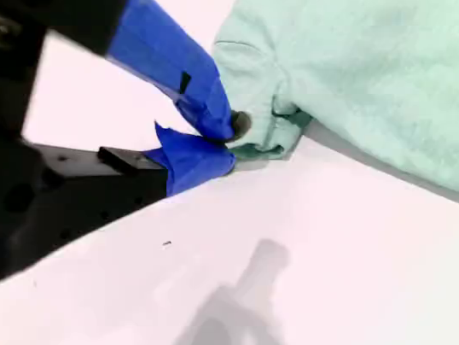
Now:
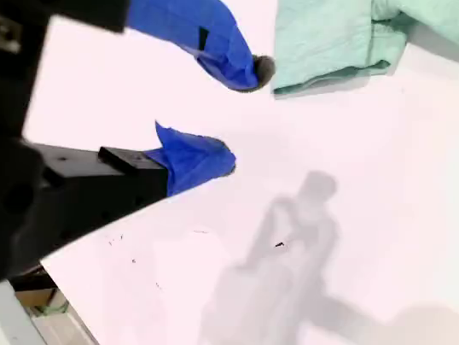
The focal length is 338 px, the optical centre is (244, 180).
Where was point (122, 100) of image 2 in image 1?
[90, 107]
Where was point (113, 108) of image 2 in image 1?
[80, 113]
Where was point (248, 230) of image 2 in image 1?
[158, 217]
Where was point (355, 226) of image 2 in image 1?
[245, 212]
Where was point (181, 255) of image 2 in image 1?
[92, 239]
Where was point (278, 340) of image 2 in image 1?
[153, 318]
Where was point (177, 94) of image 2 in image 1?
[137, 106]
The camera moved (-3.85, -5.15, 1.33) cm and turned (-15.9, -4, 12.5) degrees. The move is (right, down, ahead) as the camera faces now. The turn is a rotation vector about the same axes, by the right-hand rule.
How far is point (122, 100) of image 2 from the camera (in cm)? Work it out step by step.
Same point in image 1: (90, 107)
Lens distortion: small
With the camera's turn undone = (90, 107) rotated by (15.9, 4, -12.5) degrees = (82, 41)
Parallax in y = 41 - 100 = -59 px
Pixels from centre = 41 - 180 = -139 px
Depth = (focal length * move down - pixels from centre * move ahead) / parallax = (338 * (-5.15) - (-139) * 1.33) / (-59) = (-1740.7 - (-184.87)) / (-59) = -1555.83 / (-59) = 26.4 cm
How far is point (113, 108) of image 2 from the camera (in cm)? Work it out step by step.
Same point in image 1: (80, 113)
Lens distortion: small
With the camera's turn undone = (80, 113) rotated by (15.9, 4, -12.5) degrees = (75, 50)
Parallax in y = 50 - 108 = -58 px
Pixels from centre = 50 - 180 = -130 px
Depth = (focal length * move down - pixels from centre * move ahead) / parallax = (338 * (-5.15) - (-130) * 1.33) / (-58) = (-1740.7 - (-172.9)) / (-58) = -1567.8 / (-58) = 27.0 cm
